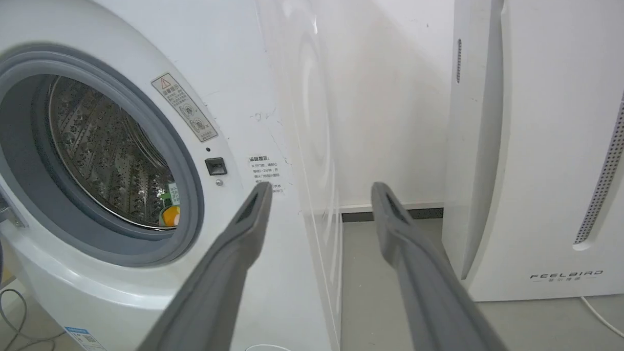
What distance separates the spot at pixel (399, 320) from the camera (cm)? 58.0 cm
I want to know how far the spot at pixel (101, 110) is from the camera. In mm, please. 638 mm
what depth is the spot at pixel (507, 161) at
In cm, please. 38.9 cm
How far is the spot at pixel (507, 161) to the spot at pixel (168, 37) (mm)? 482 mm
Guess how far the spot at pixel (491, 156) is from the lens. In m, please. 0.432 m
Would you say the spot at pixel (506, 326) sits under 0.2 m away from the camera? No
